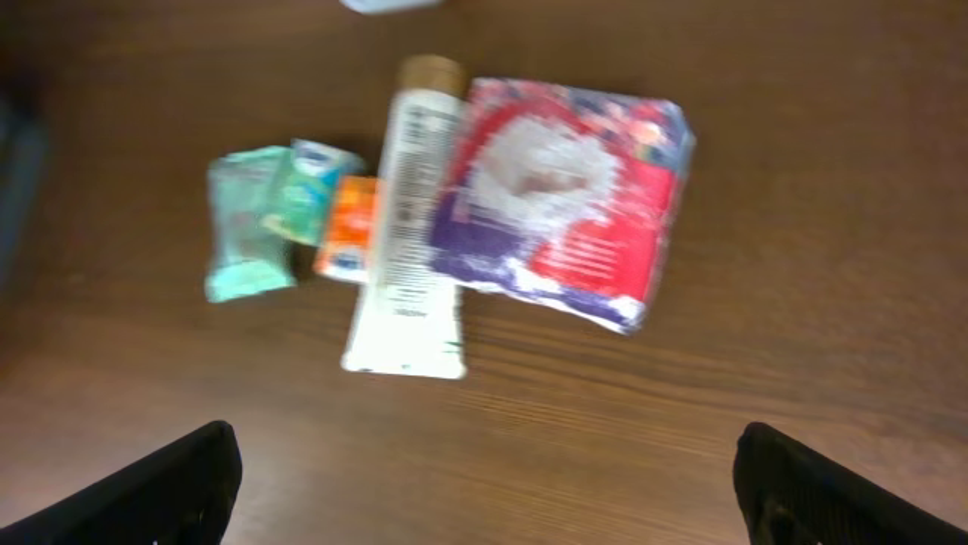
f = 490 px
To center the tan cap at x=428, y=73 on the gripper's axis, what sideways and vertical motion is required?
left by 3.6 cm, up by 5.5 cm
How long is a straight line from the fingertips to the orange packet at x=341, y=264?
about 27.7 cm
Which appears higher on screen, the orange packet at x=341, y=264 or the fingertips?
the orange packet at x=341, y=264
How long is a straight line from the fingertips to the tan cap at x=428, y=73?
about 29.1 cm
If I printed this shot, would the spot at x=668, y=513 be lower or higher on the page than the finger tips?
lower
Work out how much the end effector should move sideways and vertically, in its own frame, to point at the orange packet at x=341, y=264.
left by 10.0 cm, down by 7.0 cm
